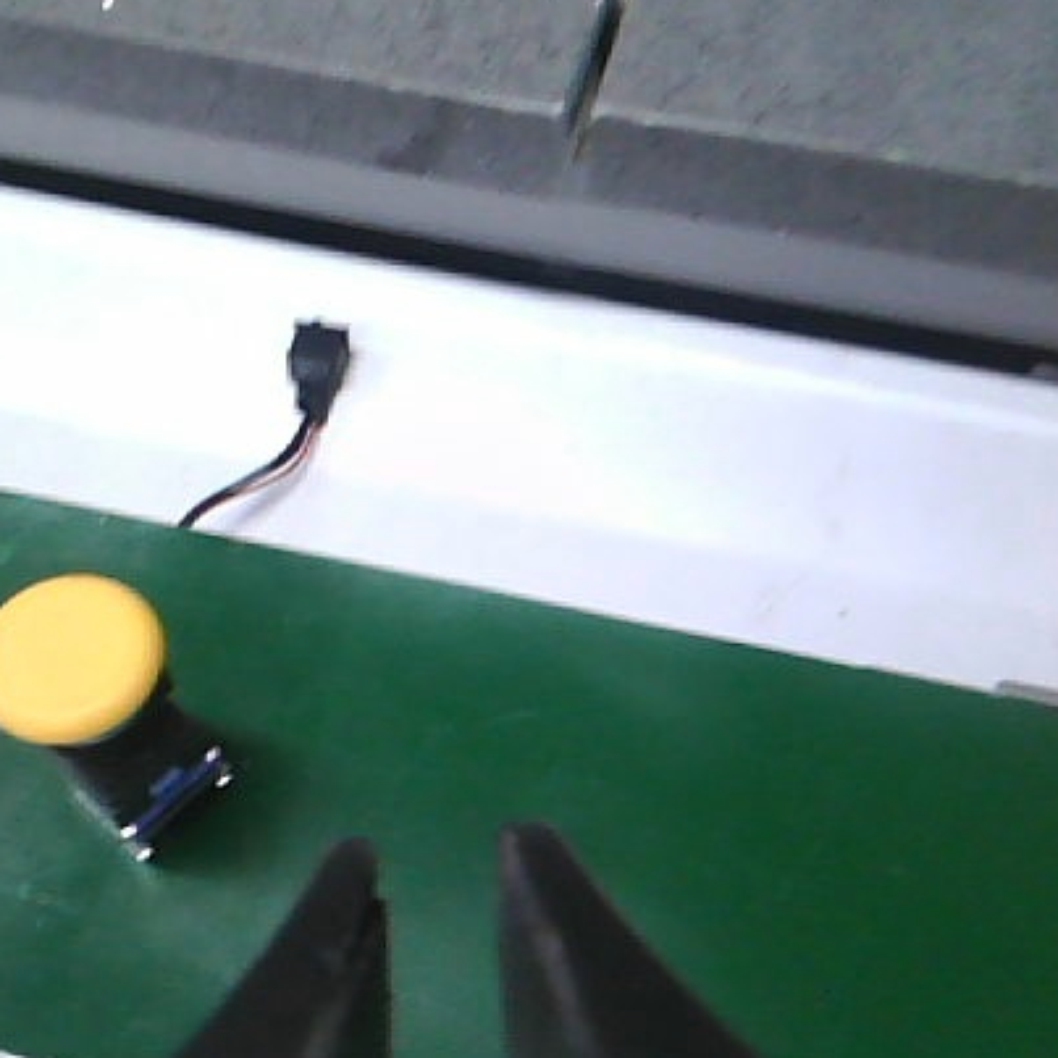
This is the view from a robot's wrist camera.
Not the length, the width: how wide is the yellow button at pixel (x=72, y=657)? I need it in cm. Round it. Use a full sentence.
The true width of the yellow button at pixel (x=72, y=657) is 4 centimeters.
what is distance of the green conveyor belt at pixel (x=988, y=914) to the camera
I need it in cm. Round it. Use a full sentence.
From where the picture was taken, the green conveyor belt at pixel (x=988, y=914) is about 30 centimeters away.
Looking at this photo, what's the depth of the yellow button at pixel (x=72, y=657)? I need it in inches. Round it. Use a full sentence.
The z-distance from the camera to the yellow button at pixel (x=72, y=657) is 10 inches.
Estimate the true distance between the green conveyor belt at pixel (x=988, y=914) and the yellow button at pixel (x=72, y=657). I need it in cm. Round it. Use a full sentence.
The vector from the green conveyor belt at pixel (x=988, y=914) to the yellow button at pixel (x=72, y=657) has a length of 22 centimeters.
